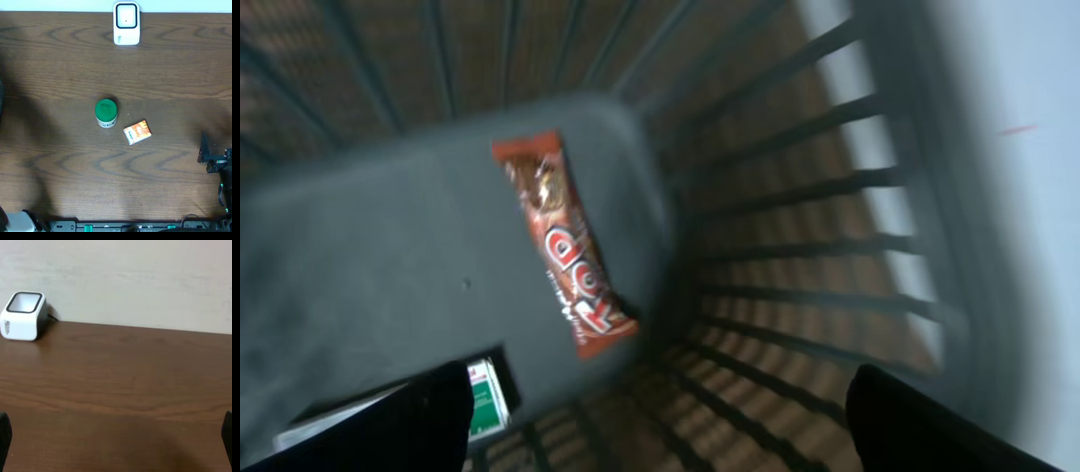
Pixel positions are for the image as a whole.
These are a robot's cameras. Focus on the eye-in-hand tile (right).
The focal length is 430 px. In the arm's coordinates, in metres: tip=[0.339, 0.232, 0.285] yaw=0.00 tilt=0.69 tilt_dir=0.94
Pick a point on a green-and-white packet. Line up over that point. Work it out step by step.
Green-and-white packet: pixel (483, 392)
Where the gripper would land: (515, 302)
Gap right in the picture ≈ -0.022 m
Gap up in the picture ≈ -0.061 m
Picture right, in the arm's axes = (cos(yaw), sin(yaw)) = (cos(0.00), sin(0.00)) = (1.000, 0.000)
Picture up, in the arm's axes = (-sin(yaw), cos(yaw)) = (0.000, 1.000)
Move = gap right * picture right + gap up * picture up = -0.022 * (1.000, 0.000) + (-0.061) * (0.000, 1.000) = (-0.022, -0.061) m
New position = tip + move = (0.339, 0.232) + (-0.022, -0.061) = (0.317, 0.171) m
Length of the move = sqrt((-0.022)^2 + (-0.061)^2) = 0.065 m
Already lined up (within 0.02 m)? 0.065 >= 0.02, so no
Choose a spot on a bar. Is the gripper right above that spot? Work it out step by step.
Bar: pixel (562, 243)
Where the gripper would land: (515, 302)
Gap right in the picture ≈ 0.032 m
Gap up in the picture ≈ 0.047 m
Picture right, in the arm's axes = (cos(yaw), sin(yaw)) = (cos(0.00), sin(0.00)) = (1.000, 0.000)
Picture up, in the arm's axes = (-sin(yaw), cos(yaw)) = (0.000, 1.000)
Move = gap right * picture right + gap up * picture up = 0.032 * (1.000, 0.000) + 0.047 * (0.000, 1.000) = (0.032, 0.047) m
New position = tip + move = (0.339, 0.232) + (0.032, 0.047) = (0.371, 0.279) m
Length of the move = sqrt(0.032^2 + 0.047^2) = 0.057 m
Lined up (within 0.02 m)? 0.057 >= 0.02, so no
